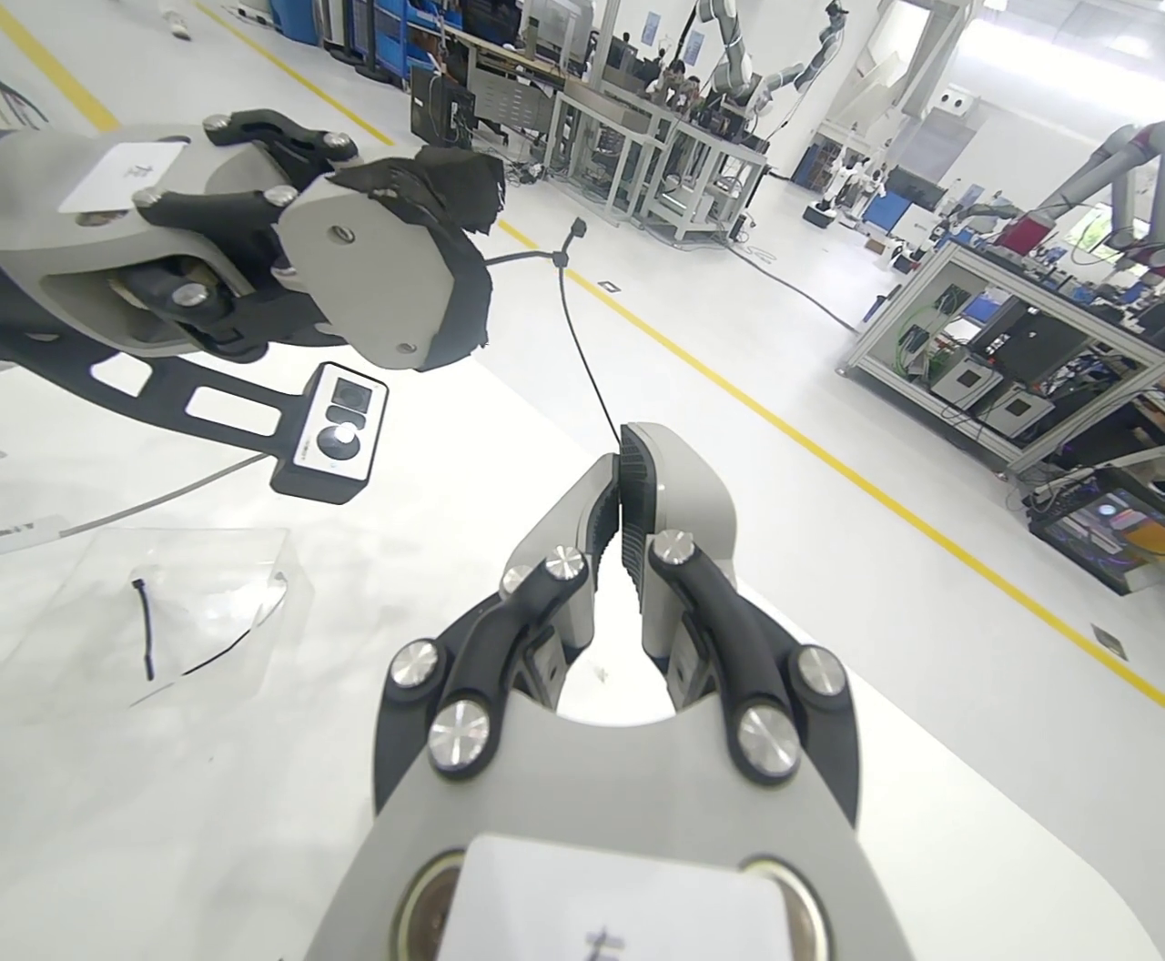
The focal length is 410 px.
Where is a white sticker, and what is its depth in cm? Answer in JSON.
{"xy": [528, 899], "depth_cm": 4.2}
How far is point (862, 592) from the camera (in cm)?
146.3
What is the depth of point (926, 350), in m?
2.607
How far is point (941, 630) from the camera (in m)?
1.472
